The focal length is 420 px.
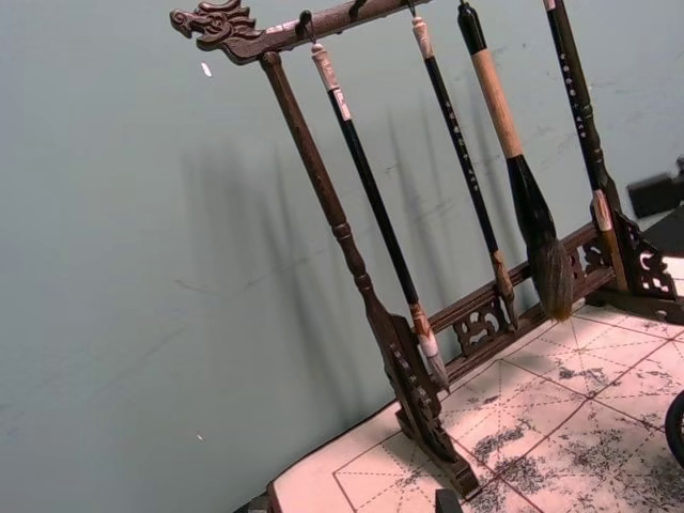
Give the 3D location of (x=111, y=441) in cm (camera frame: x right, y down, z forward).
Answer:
(-17.7, 14.1, 32.1)

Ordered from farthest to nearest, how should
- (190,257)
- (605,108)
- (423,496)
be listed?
(605,108) > (190,257) > (423,496)

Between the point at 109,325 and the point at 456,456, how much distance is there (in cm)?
25.6

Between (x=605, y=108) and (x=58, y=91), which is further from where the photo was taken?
(x=605, y=108)

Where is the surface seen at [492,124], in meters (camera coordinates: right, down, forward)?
(0.136, -0.121, 0.376)

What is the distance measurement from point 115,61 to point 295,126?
0.513ft

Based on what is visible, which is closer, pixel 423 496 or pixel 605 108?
pixel 423 496

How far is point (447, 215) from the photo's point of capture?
382 mm

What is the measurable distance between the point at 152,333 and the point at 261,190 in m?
0.138

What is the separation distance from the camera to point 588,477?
8.67 inches

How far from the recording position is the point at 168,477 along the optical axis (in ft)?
1.093

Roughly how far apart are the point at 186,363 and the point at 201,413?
0.143 feet

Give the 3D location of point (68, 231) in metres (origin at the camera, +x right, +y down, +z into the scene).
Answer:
(-0.190, -0.019, 0.292)

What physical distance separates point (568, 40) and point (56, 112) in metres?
0.345

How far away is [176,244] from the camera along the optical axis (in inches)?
12.45

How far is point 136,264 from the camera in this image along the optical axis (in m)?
0.309

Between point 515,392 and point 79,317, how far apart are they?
0.312 meters

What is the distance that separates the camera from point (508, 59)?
1.206 feet

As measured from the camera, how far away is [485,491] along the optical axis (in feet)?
0.773

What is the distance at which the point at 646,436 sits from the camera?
22.7 cm

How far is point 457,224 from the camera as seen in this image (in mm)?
386

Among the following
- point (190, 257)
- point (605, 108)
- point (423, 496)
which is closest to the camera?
point (423, 496)

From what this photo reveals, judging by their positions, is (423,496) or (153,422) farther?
(153,422)
